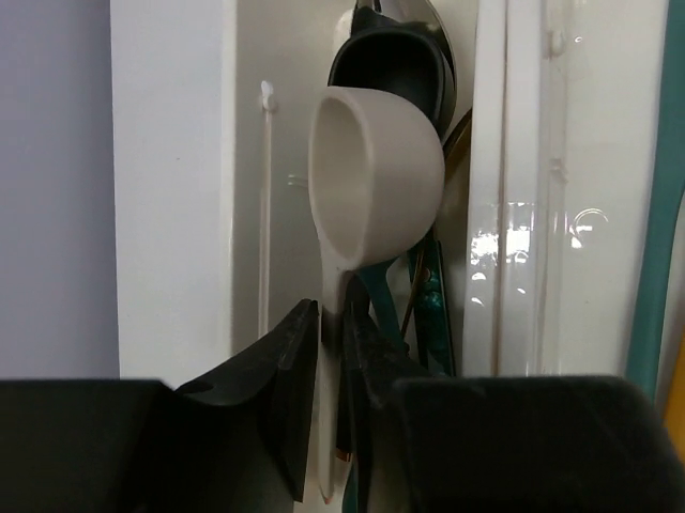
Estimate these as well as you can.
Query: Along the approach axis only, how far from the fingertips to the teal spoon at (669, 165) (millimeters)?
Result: 17
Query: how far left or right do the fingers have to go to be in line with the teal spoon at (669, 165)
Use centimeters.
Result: 10.1 to the right
